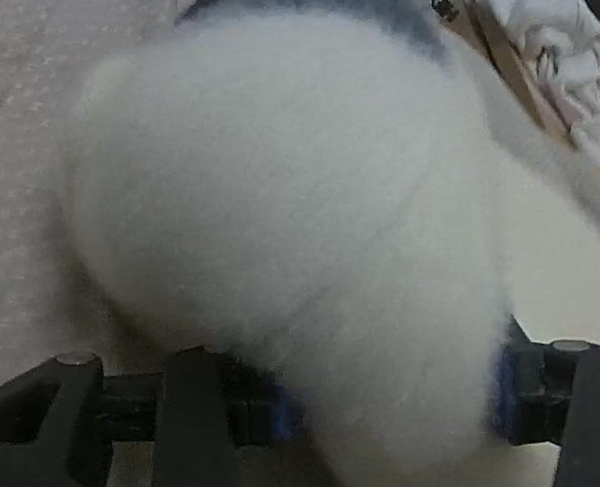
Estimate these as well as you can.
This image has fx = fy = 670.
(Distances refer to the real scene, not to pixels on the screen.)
| point [197, 240] to point [483, 348] straight line | 4.9 centimetres. |
| point [387, 242] depth (from camera) | 10.0 centimetres. |
| estimated depth of point [422, 291] | 10.2 centimetres. |
| est. distance point [537, 75] to point [422, 291] | 72.2 centimetres. |
